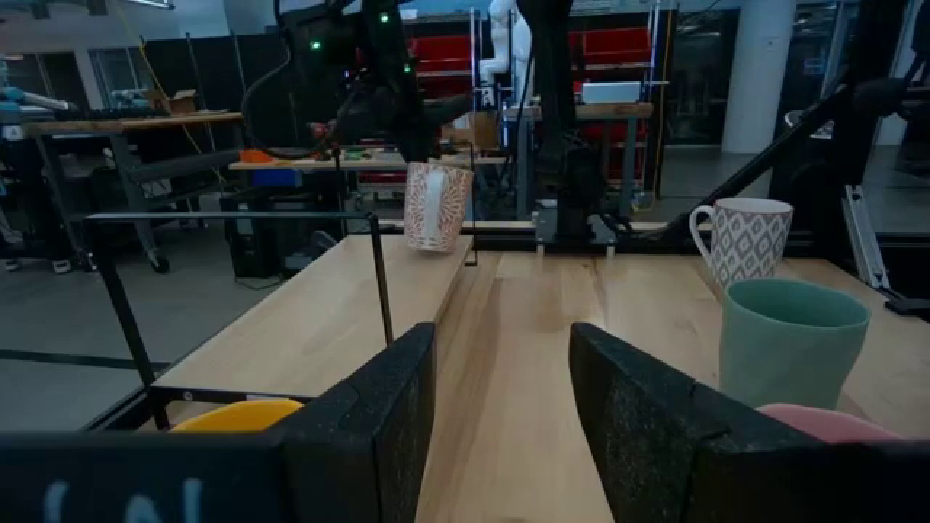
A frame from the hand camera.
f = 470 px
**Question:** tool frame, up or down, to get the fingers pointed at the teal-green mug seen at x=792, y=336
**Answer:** Move down.

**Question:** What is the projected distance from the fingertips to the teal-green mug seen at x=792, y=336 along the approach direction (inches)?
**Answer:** About 7 inches, forward only.

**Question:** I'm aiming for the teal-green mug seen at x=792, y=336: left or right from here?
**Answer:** Pretty sure it's right.

